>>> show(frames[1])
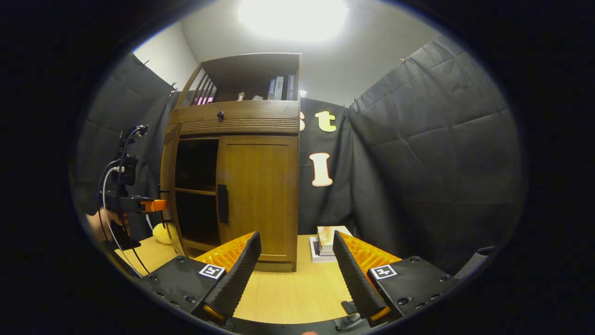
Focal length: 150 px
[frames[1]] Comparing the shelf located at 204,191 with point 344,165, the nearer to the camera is the shelf located at 204,191.
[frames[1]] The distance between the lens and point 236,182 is forty-five centimetres.
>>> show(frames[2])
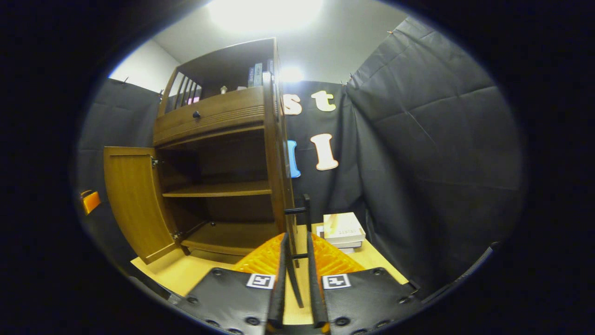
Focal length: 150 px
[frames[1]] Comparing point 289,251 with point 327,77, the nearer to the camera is point 289,251.
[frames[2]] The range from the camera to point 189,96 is sixty centimetres.
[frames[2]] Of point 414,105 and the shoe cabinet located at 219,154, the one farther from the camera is the shoe cabinet located at 219,154.
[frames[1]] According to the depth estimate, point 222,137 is forty-five centimetres from the camera.
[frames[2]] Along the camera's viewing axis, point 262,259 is eight centimetres out.
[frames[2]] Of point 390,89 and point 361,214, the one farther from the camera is point 361,214.
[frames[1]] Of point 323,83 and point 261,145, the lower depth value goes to point 261,145.
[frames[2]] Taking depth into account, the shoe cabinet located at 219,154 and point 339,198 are eighty-nine centimetres apart.
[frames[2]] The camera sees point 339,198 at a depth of one hundred eight centimetres.
